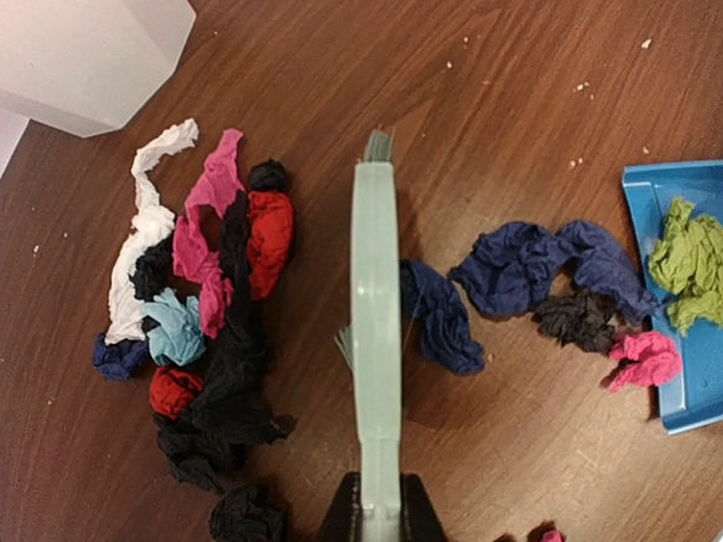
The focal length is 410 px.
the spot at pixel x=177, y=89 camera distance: 280 millimetres.
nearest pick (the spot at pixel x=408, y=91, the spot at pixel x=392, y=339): The spot at pixel x=392, y=339.
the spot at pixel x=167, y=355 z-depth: 209 millimetres.
